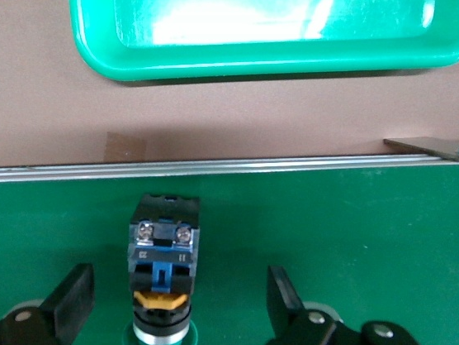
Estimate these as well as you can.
Input: Tell me how far the end effector's fingertips are from the green-capped button @ <163, 278>. I need it in centimeters. No need to be exact.
Output: roughly 3 centimetres
